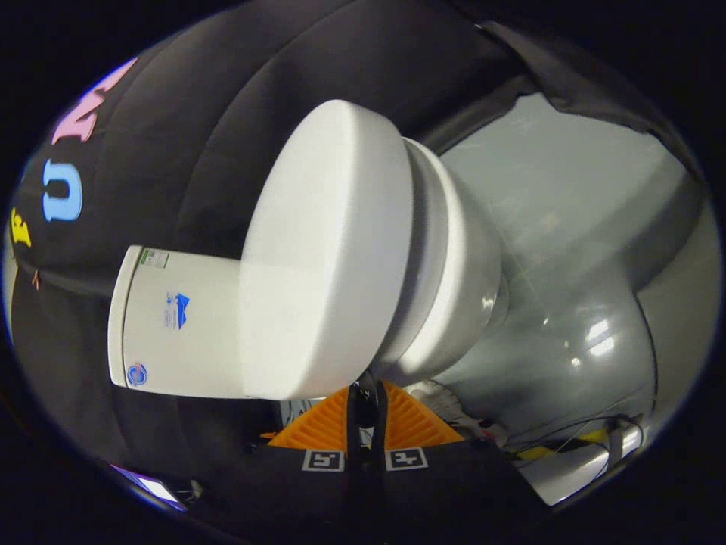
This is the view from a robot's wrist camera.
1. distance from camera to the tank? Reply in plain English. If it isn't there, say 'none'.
About 13.7 inches.
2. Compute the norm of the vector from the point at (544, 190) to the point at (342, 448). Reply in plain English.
Best guess: 14.5 inches.
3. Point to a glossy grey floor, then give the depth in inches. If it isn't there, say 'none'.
(556, 227), 9.3 inches
